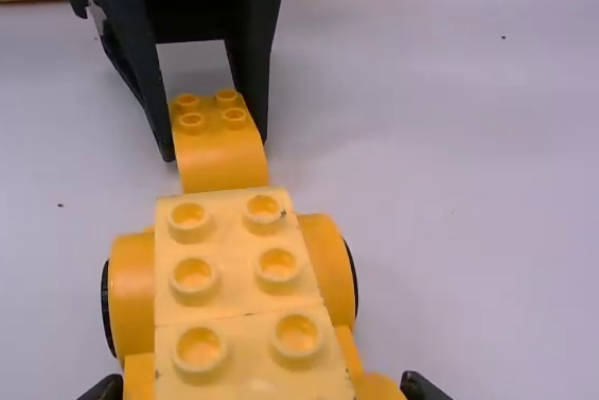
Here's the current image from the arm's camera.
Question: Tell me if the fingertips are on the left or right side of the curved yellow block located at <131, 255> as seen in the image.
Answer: Right

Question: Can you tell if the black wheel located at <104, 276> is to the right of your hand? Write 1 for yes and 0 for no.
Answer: 0

